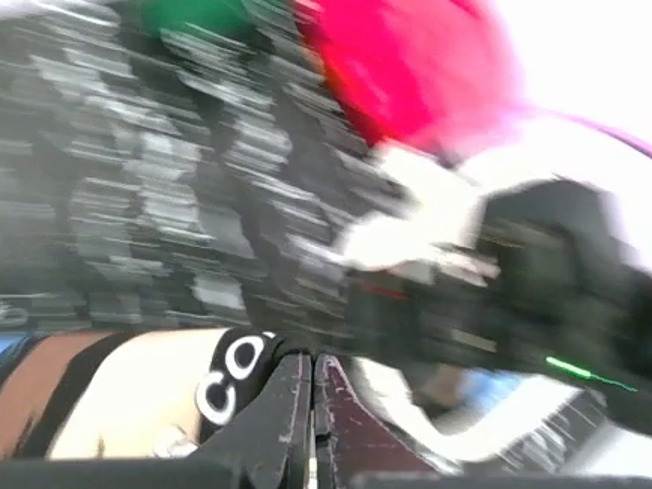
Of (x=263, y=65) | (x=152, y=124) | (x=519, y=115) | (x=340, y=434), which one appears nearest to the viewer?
(x=340, y=434)

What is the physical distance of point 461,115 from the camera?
706 mm

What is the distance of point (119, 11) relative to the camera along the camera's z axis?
63.9 cm

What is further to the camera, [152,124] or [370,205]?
[370,205]

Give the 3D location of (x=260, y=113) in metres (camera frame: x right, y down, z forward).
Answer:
(-0.074, -0.146, 0.672)

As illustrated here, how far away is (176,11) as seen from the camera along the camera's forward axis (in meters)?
0.648

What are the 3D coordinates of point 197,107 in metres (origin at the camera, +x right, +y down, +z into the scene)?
(-0.138, -0.146, 0.641)

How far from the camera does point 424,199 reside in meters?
0.382

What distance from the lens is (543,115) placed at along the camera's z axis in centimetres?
79.4

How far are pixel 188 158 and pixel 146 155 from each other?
0.043 m

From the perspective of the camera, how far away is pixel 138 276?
55.7 centimetres

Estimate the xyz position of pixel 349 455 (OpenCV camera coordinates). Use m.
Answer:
(0.003, 0.029, 0.079)

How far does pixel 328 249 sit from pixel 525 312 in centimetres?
34.3

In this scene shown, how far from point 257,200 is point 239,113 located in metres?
0.104

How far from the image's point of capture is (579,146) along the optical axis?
0.767 m

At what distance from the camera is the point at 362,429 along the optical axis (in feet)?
0.295

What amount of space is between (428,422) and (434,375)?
0.230 m

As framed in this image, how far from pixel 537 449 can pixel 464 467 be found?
0.559 feet

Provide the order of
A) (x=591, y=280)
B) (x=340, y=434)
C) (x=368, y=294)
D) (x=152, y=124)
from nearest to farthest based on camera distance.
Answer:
(x=340, y=434)
(x=591, y=280)
(x=368, y=294)
(x=152, y=124)

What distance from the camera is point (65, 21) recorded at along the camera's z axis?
60.9 cm

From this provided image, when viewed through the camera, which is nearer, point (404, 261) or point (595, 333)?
point (595, 333)

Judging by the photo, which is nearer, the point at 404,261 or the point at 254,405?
the point at 254,405

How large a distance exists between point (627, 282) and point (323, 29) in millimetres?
531
